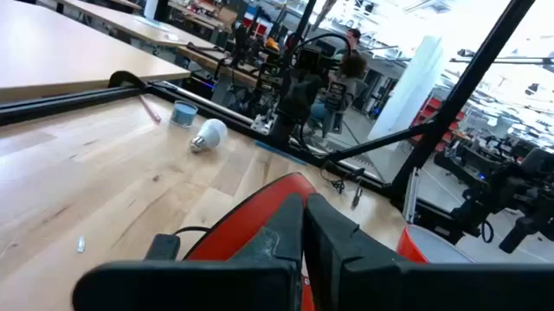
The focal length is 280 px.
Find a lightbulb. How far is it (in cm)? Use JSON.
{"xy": [210, 136], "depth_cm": 58.9}
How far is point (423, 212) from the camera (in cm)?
81.8
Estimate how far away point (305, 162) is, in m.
0.775
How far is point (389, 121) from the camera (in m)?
3.906
